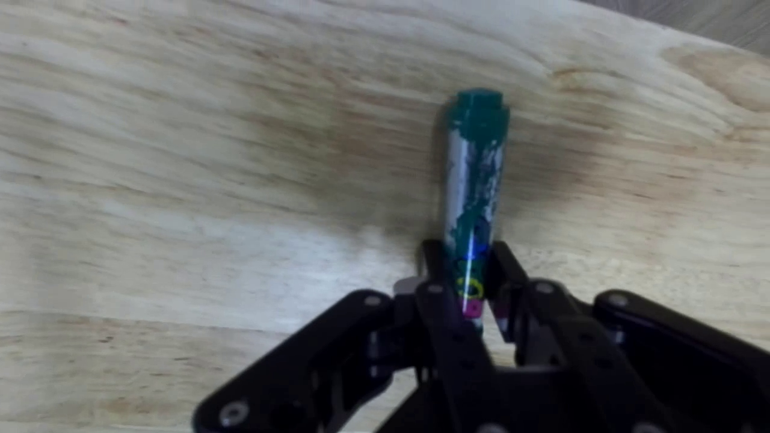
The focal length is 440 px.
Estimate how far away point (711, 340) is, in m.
0.102
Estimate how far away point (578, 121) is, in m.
0.160
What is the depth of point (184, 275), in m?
0.160
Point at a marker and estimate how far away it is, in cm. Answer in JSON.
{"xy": [477, 163], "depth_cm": 13.7}
